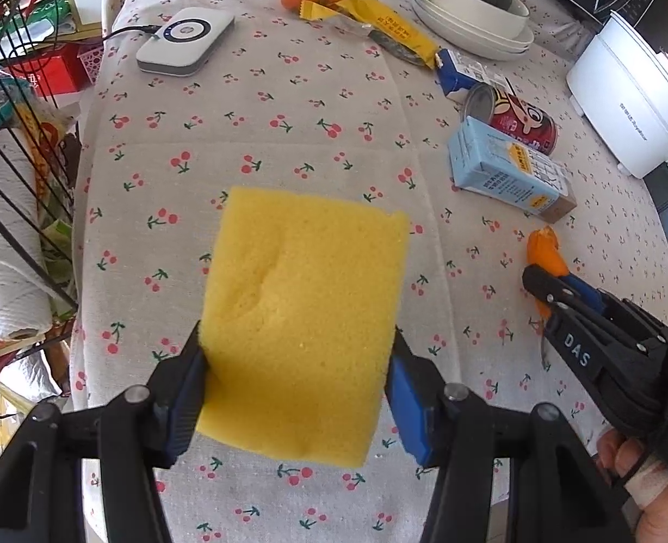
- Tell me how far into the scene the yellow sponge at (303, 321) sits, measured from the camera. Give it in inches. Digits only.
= 3.9
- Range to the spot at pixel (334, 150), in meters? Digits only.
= 0.218
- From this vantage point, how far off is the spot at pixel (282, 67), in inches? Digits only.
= 9.2
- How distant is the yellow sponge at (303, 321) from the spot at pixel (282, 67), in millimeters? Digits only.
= 228
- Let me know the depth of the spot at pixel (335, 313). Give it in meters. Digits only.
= 0.099
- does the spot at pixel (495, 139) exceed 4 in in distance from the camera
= yes
